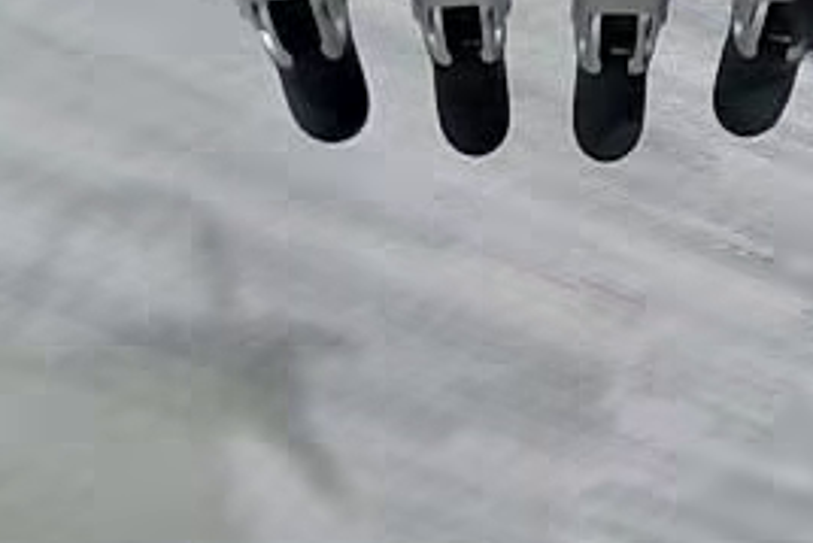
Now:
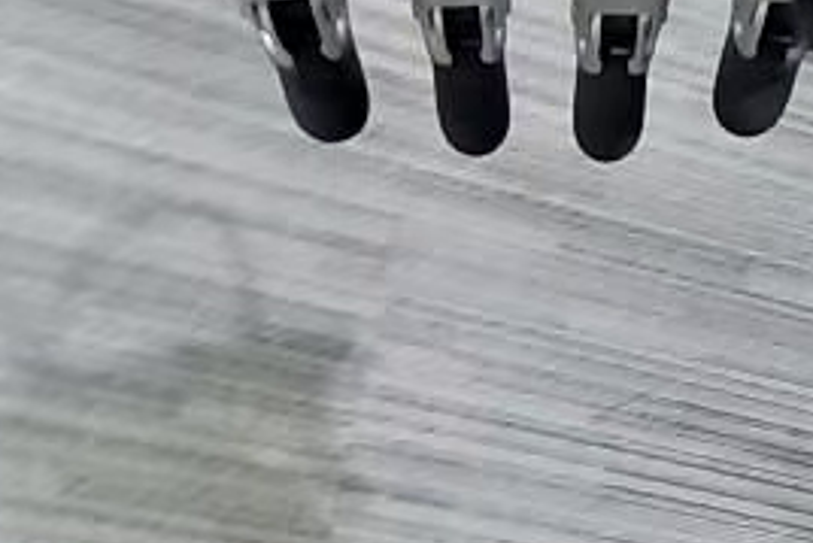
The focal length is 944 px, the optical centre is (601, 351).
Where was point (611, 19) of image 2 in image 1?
on the gripper
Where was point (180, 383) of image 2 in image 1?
[447, 424]
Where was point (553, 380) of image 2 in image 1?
[770, 452]
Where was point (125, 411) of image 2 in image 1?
[400, 445]
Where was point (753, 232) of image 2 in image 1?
out of view
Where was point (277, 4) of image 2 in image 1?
on the gripper
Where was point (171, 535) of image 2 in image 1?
out of view
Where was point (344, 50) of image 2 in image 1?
on the gripper
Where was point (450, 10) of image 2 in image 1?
on the gripper
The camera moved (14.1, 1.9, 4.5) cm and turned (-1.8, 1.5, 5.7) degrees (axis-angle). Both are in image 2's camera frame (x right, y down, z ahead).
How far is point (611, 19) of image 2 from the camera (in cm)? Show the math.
Same point in image 1: it moves with the camera, so can't triangulate
Depth: about 14.3 cm
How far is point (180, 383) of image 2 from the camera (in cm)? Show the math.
Same point in image 1: (447, 424)
Lens distortion: small
Corrected for the turn = (447, 424) rotated by (1.8, -1.5, -5.7) degrees = (428, 411)
Disparity in x = 428 - 180 = 248 px
Pixels from centre = 428 - 601 = -173 px
Depth = (focal length * move right - pixels from centre * move ahead) / disparity = (944 * 14.1 - (-173) * 4.5) / 248 = (13310.4 - (-778.5)) / 248 = 14088.9 / 248 = 56.8 cm
